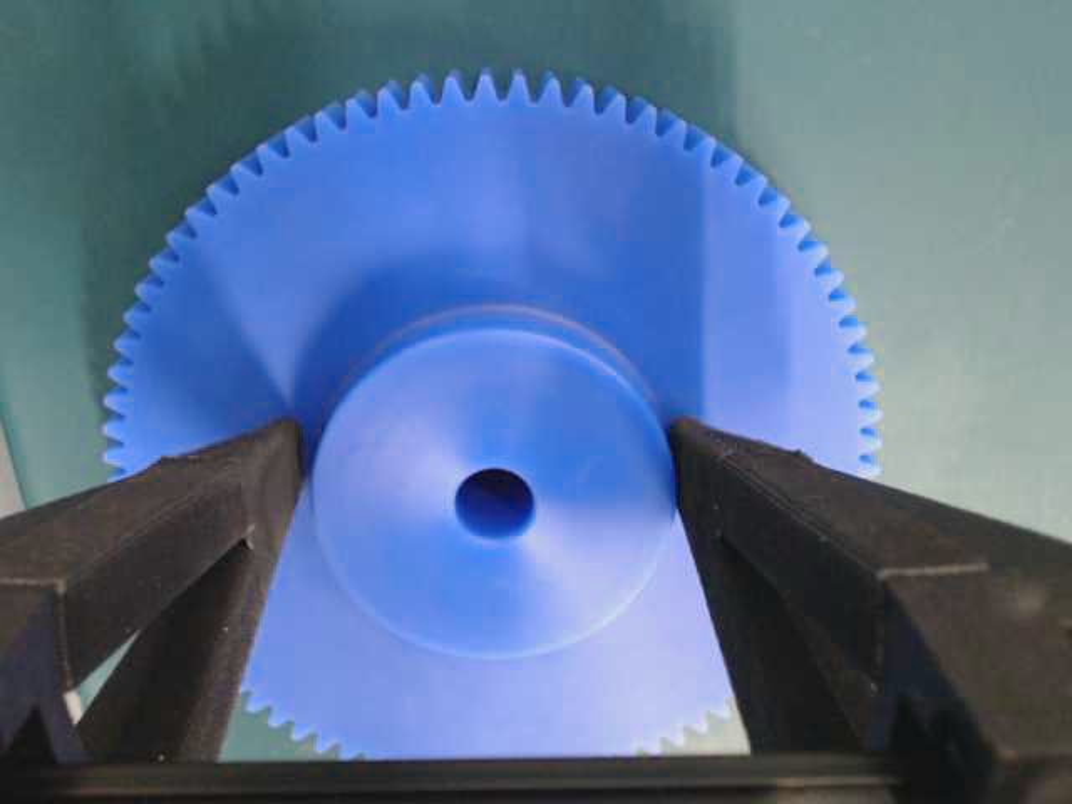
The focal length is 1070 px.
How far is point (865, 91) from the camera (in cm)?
17.1
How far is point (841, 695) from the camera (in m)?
0.126
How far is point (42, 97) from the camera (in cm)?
16.9
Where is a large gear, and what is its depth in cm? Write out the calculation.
Location: (505, 252)
Edge pixels: (109, 420), (877, 409)
Span in the image = sqrt((877 - 109)^2 + (420 - 409)^2) = 768 px
Physical span ≈ 12.7 cm
Distance from the camera = focal length * physical span / span in the image = 1070 * 12.7 / 768 = 17.7 cm
